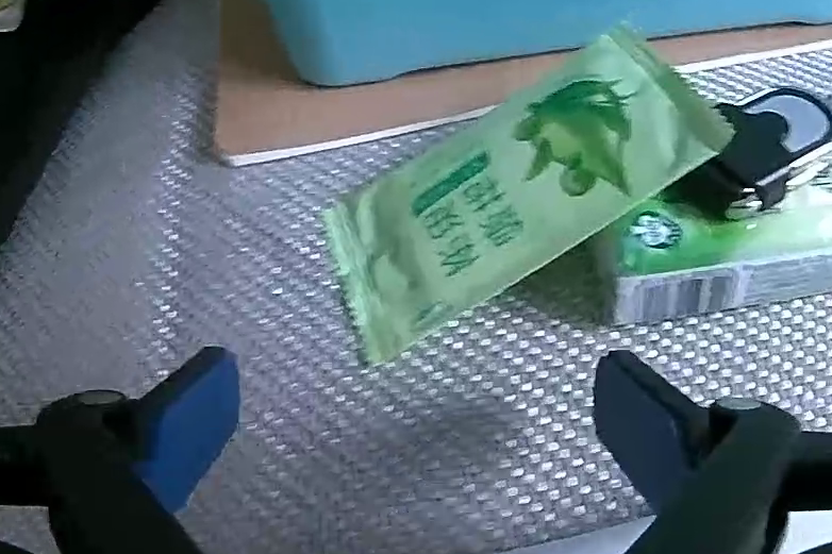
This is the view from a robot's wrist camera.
If the green sachet at (521, 190) is handed over to where the tissue pack sits, which way does it travel in the image, right or left?
right

From the viewpoint of someone standing in front of the camera but facing away from the lens, on which side, left or right, does the green sachet at (521, 190) sit relative to the tissue pack?
left

